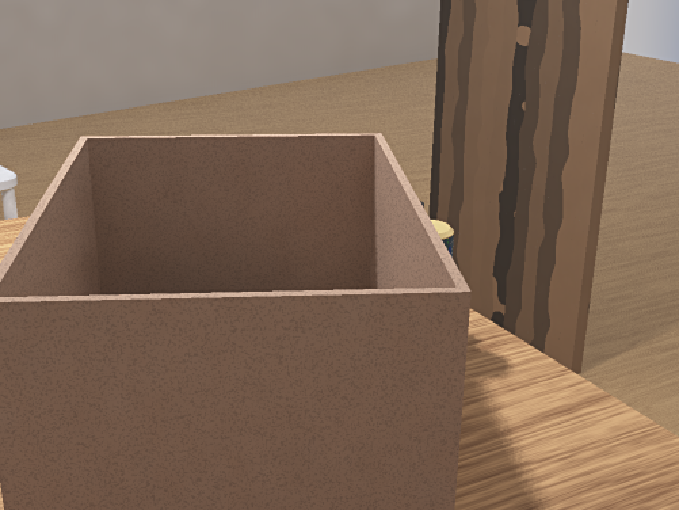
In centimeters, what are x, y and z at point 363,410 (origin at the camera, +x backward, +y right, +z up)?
(-60.6, 1.6, -10.0)

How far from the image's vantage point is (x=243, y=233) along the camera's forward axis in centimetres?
97.0

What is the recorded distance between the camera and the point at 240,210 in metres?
0.960

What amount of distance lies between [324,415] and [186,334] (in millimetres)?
105

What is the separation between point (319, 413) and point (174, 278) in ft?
1.367

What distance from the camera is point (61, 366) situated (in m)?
0.574

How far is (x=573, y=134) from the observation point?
2.048 metres

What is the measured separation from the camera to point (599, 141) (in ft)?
6.513

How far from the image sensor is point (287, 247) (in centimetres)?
98.0

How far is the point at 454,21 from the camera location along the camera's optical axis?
92.53 inches

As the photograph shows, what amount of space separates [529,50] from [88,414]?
1.741 metres

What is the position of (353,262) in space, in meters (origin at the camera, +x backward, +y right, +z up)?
(-0.993, 0.014, -0.008)

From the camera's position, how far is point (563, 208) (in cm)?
211.6

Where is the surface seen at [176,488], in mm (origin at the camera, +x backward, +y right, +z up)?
(-614, -107, -154)

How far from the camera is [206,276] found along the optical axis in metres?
0.983

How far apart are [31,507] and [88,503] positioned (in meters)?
0.037
